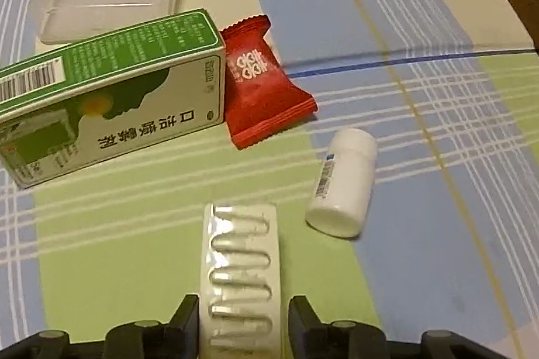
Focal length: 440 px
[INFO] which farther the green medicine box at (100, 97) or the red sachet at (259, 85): The red sachet
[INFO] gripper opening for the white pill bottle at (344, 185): 2.6 centimetres
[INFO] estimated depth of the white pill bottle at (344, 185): 19.0 centimetres
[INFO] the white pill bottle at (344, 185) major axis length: 5.3 centimetres
